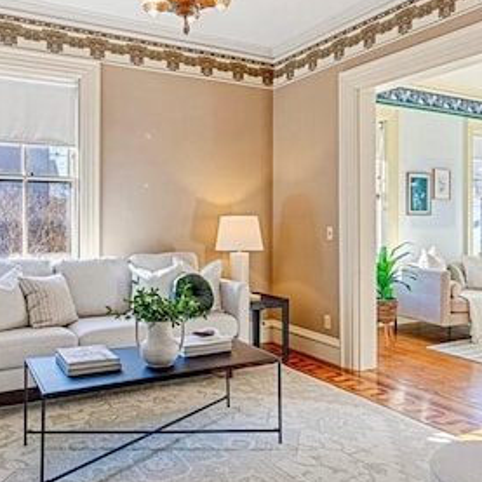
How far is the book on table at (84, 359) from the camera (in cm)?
271.8
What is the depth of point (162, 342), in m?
2.78
